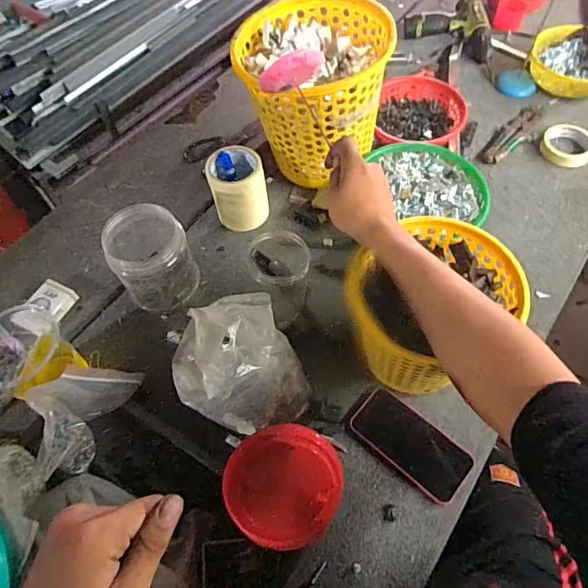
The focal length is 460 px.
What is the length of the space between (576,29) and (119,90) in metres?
1.372

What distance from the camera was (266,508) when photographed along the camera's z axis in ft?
1.727

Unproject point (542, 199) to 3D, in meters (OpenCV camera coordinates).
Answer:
(0.456, -0.174, 0.845)

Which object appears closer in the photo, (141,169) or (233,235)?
(233,235)

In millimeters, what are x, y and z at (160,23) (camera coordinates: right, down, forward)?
(-487, -990, 1683)

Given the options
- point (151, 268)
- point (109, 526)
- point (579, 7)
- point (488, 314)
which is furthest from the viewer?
point (579, 7)

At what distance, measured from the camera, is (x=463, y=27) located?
1.055 m

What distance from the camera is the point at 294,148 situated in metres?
0.783

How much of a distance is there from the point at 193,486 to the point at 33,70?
149.3 cm

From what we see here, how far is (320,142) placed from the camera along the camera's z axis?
0.751 metres

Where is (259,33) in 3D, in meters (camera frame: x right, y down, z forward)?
(-0.058, -0.430, 0.761)

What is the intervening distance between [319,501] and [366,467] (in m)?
0.102

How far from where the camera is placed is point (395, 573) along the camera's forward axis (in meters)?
0.551

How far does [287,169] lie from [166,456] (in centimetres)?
52.9

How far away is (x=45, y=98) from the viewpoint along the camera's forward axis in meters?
1.466

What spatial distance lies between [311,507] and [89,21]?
1741mm

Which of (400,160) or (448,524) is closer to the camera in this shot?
(448,524)

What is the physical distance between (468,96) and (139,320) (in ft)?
2.633

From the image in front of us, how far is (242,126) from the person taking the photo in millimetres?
961

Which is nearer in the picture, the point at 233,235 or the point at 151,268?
the point at 151,268

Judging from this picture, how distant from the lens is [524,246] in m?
0.799

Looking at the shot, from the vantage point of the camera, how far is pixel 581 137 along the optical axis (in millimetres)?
900

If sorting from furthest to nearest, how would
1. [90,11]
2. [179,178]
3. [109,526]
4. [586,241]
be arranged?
[90,11], [179,178], [586,241], [109,526]
